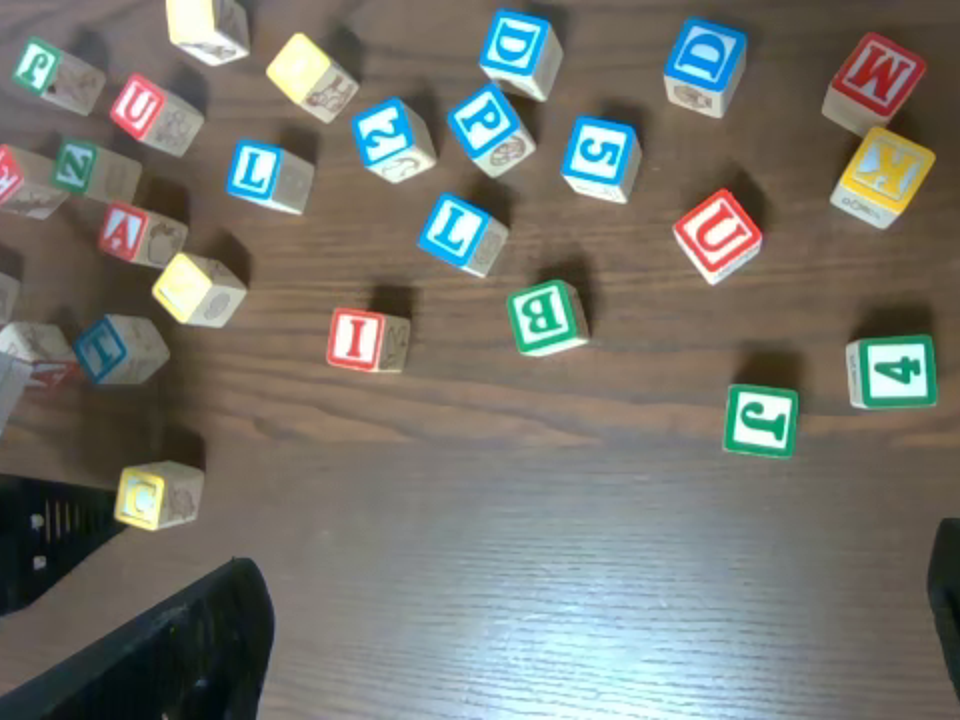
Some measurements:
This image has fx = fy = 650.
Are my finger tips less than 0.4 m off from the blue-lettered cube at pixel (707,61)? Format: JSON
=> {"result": true}
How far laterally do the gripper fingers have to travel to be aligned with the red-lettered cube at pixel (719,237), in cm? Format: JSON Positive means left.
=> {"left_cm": -6.3}
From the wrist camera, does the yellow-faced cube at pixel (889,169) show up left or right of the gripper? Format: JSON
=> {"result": "right"}
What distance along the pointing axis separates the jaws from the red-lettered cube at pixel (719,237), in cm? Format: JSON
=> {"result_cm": 22.1}
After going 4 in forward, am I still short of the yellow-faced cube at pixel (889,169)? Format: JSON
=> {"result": true}
